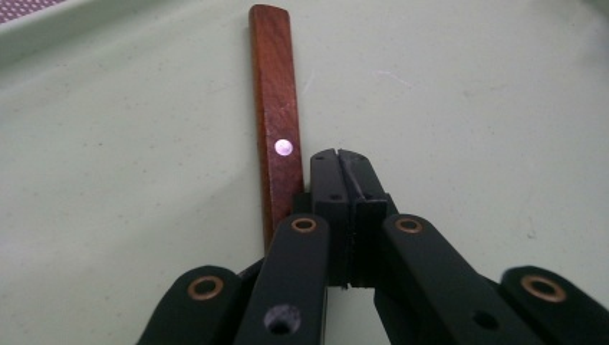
(1) What's the depth to the brown wooden riveted utensil handle at (276, 108)? Reply in plain English.
Solution: 0.111 metres.
(2) what is distance of pixel (82, 260) to the camera
Reply in plain English.
Solution: Around 0.083 metres.
(3) camera distance: pixel (216, 121) less than pixel (22, 286)?
Solution: No.
(4) Depth of pixel (125, 20) from the viewer? Reply in plain English.
Solution: That's 0.111 metres.
